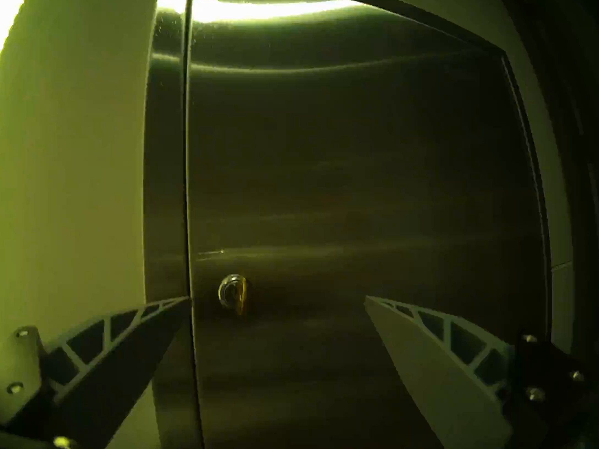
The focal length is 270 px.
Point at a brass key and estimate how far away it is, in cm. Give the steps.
Location: (240, 296)
Opposite edges: (232, 309), (233, 274)
Apparent span = √((233 − 232)² + (309 − 274)²) = 35 px
Physical span ≈ 2.2 cm
Depth = focal length × physical span ÷ apparent span = 270 × 2.2 ÷ 35 = 17.0 cm
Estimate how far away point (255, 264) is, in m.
0.168
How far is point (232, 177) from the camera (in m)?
0.169
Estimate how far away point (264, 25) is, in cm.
18.8
